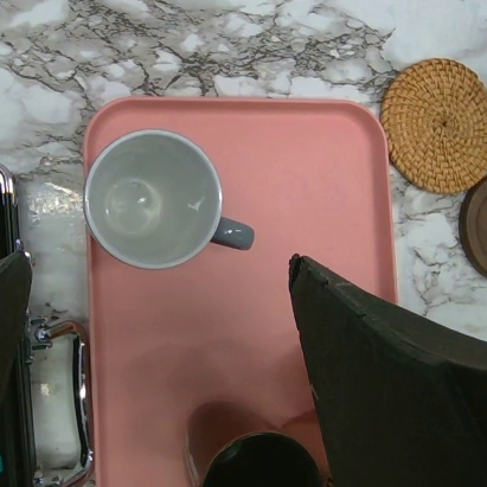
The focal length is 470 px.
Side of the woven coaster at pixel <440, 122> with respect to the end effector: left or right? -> right
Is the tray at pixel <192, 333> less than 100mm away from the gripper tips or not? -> no
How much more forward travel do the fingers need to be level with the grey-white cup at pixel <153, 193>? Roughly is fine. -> 124mm
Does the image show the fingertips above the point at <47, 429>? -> yes
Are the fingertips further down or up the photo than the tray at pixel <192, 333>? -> up
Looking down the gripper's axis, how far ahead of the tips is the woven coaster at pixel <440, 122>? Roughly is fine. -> 203mm
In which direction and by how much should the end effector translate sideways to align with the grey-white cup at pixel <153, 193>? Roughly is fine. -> 10mm left
